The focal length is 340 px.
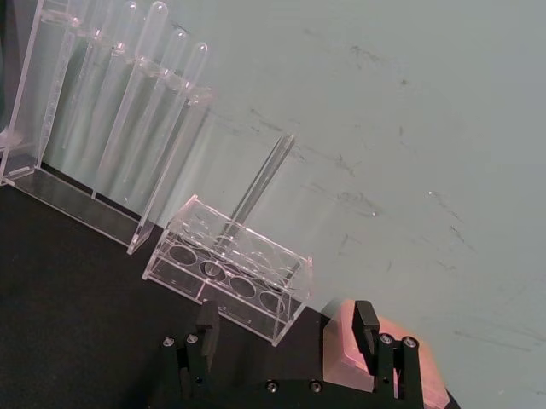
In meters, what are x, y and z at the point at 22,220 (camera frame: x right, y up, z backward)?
(-0.234, -0.015, -0.313)

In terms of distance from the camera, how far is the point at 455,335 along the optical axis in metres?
0.423

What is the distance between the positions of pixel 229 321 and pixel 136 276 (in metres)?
0.102

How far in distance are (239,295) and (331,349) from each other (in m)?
0.115

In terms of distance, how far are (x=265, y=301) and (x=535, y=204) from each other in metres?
0.307

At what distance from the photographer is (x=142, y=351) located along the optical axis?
27.0 centimetres

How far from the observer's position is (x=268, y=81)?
1.119ft

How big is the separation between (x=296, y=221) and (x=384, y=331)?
0.517ft

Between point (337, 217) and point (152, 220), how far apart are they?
8.36 inches

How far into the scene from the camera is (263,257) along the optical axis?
40.5 centimetres

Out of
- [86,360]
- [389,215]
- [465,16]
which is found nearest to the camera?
[86,360]

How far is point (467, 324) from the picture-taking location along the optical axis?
1.364ft

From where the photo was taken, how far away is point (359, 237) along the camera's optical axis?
39.1 centimetres

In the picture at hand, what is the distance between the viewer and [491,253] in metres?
0.377

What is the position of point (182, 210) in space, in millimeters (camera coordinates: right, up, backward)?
(-90, -5, -342)

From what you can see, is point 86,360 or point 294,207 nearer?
point 86,360

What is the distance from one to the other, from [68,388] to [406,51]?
0.387 metres

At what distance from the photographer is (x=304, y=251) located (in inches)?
15.98

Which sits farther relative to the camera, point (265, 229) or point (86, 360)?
point (265, 229)

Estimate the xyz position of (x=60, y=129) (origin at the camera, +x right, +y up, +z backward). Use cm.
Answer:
(-24.3, 8.6, -38.4)

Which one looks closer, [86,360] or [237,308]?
[86,360]

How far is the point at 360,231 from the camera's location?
1.273 ft

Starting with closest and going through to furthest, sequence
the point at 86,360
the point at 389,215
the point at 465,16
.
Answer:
the point at 86,360, the point at 465,16, the point at 389,215
